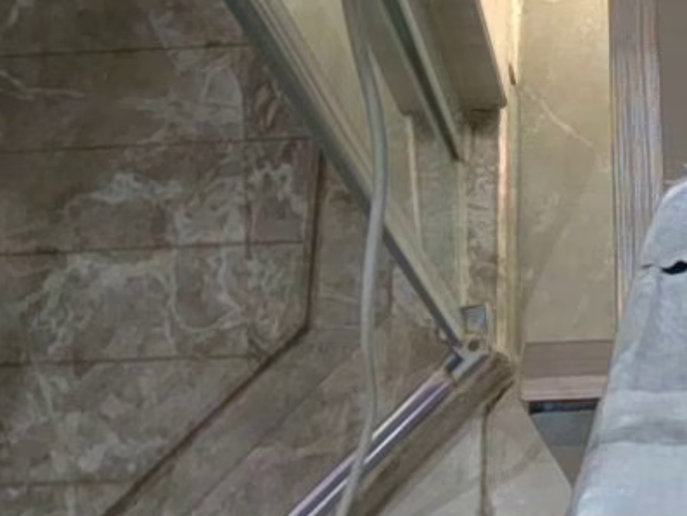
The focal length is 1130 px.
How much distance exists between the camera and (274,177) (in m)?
0.82

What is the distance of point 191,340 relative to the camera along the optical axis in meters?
0.78

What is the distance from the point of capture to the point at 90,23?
898mm

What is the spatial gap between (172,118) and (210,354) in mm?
182

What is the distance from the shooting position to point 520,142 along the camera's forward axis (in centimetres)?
80.9

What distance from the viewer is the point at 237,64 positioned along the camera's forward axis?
857 mm

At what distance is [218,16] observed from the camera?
874 millimetres

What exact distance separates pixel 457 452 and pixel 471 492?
28 mm

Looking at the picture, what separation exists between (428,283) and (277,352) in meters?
0.16

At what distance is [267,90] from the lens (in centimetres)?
84.3

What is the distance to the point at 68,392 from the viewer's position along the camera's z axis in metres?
0.79

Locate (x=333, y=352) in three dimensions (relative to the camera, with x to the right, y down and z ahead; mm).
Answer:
(-6, 63, 757)

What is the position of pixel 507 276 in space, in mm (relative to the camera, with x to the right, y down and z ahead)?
(108, 14, 756)

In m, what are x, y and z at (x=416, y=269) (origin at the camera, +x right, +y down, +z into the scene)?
(0.037, 0.007, 0.598)

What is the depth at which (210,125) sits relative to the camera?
33.25 inches

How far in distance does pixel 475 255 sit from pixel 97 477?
0.27 metres

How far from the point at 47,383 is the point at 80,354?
0.087ft

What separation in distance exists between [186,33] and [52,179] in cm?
14.0

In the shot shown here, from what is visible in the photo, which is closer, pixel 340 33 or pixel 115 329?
pixel 340 33
